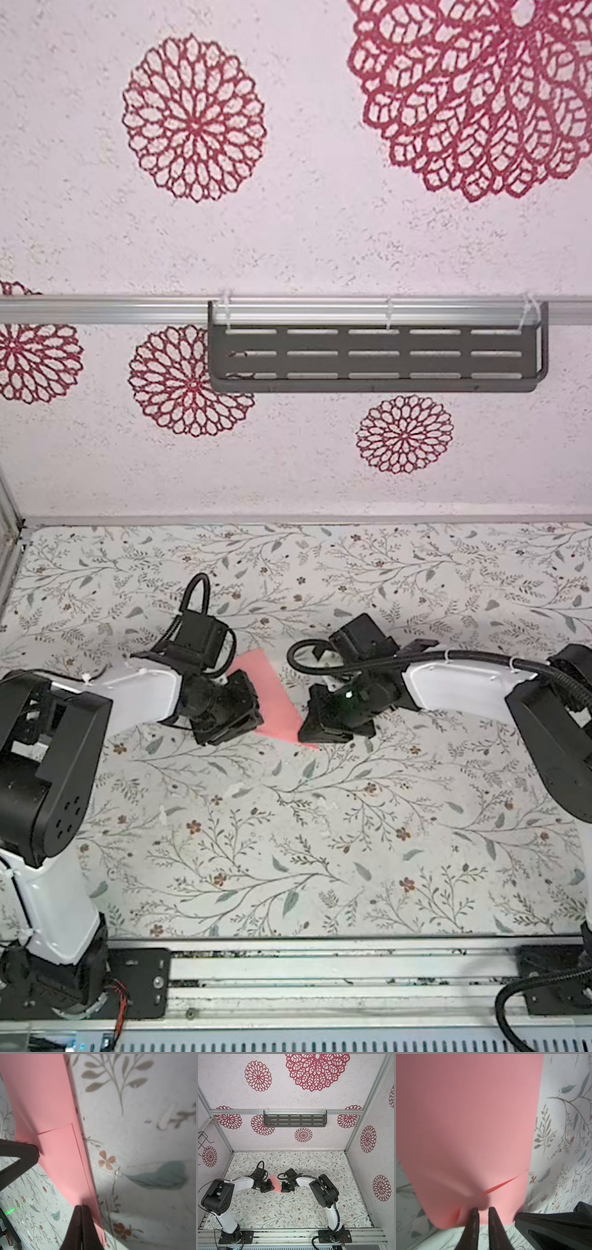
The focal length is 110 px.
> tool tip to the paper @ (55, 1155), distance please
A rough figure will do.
Approx. 51 millimeters
